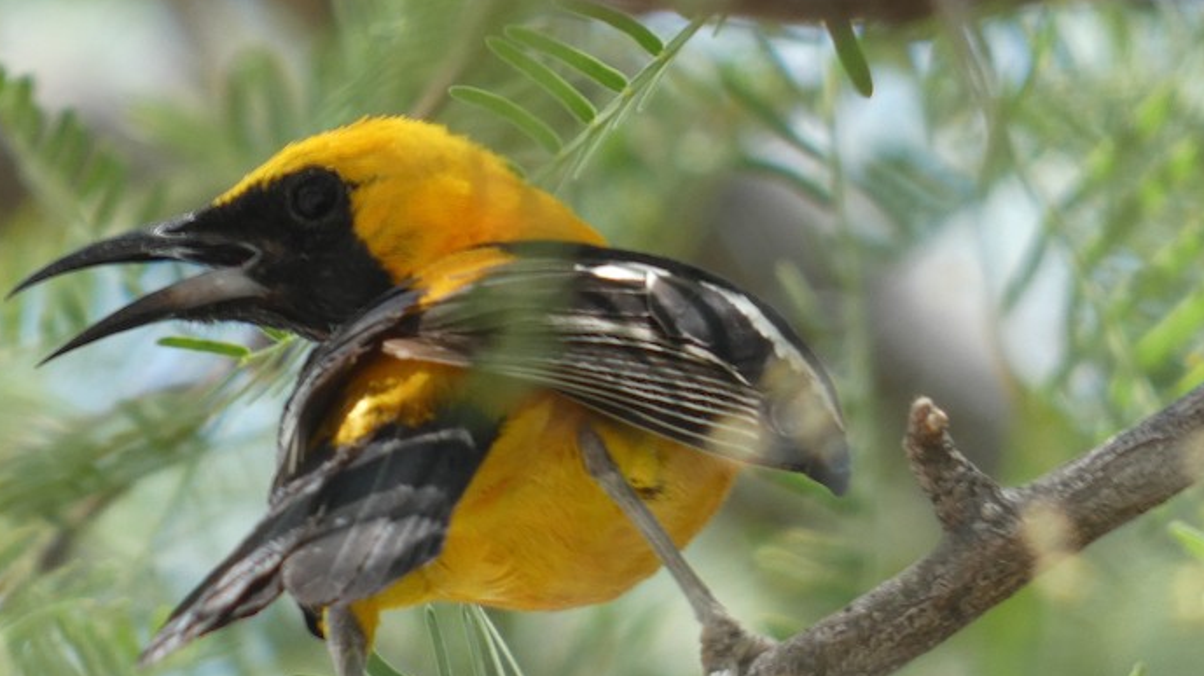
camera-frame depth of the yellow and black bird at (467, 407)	27.0 cm
